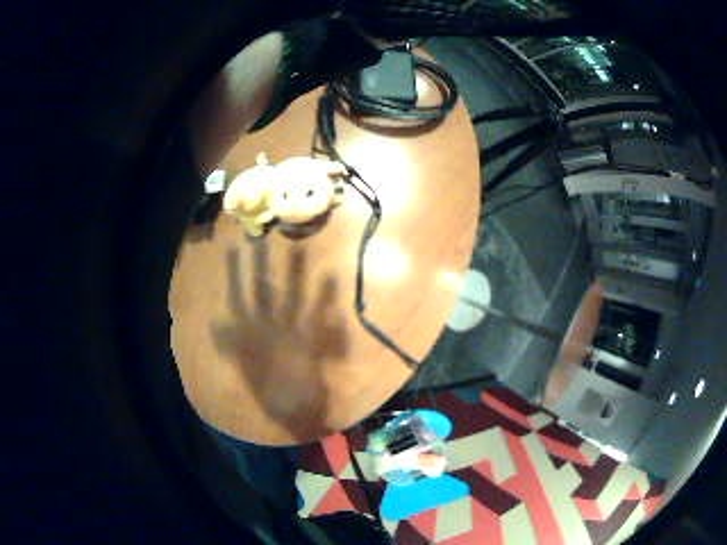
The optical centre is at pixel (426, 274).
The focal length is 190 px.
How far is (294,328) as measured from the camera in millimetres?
165

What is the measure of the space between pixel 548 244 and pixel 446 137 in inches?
82.16

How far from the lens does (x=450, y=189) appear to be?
22.0 centimetres

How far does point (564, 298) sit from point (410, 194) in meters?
2.604

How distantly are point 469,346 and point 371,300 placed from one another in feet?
4.843

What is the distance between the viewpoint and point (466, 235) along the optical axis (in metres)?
0.240

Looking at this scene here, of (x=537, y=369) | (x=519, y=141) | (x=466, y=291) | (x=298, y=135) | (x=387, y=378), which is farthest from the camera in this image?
(x=537, y=369)

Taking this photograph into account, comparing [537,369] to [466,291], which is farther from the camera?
[537,369]

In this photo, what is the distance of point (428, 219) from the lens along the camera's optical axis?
213 mm

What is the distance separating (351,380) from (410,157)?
0.283m

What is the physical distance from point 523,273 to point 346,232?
175.7 cm

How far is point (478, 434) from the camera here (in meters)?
0.867

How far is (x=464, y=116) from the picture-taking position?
20.9cm

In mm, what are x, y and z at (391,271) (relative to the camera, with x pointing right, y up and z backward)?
(-38, 4, -204)

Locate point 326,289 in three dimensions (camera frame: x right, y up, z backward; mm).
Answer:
(-105, -15, -177)

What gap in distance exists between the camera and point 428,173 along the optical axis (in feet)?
0.669

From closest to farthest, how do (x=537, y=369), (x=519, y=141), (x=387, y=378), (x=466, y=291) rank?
(x=387, y=378)
(x=519, y=141)
(x=466, y=291)
(x=537, y=369)

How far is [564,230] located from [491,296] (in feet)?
5.122

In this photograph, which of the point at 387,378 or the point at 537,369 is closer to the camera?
the point at 387,378

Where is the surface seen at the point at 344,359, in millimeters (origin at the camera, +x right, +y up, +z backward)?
(-98, -102, -194)

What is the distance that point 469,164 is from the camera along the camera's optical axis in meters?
0.225

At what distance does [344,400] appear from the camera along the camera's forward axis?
0.197 m

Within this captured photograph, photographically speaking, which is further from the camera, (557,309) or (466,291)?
(557,309)
